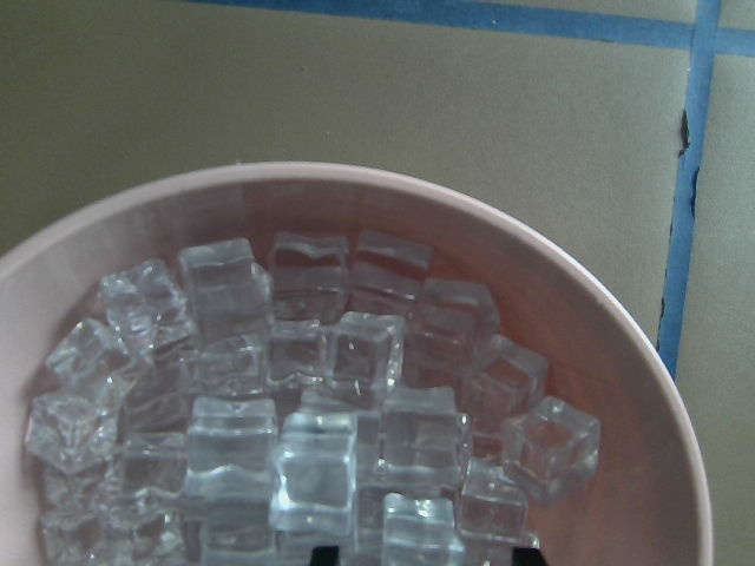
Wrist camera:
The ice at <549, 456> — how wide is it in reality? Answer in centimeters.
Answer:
The ice at <549, 456> is roughly 3.2 centimeters across.
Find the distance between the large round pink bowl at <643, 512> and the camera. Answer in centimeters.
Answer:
From the viewpoint of this photo, the large round pink bowl at <643, 512> is 15.1 centimeters away.
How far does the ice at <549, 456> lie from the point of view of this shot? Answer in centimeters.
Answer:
The camera sees the ice at <549, 456> at a depth of 16.9 centimeters.
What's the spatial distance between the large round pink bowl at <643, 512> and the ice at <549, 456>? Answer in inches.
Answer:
Measured in 3D, the distance from the large round pink bowl at <643, 512> to the ice at <549, 456> is 1.1 inches.
